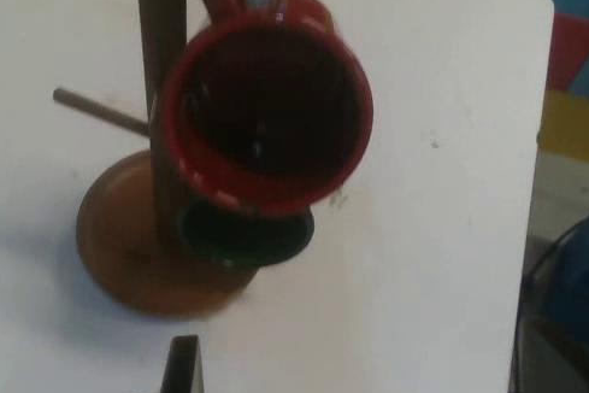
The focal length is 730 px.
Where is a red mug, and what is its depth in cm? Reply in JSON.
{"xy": [266, 98], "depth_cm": 40.3}
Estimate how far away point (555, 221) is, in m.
1.344
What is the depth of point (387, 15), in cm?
72.6
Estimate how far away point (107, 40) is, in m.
0.690
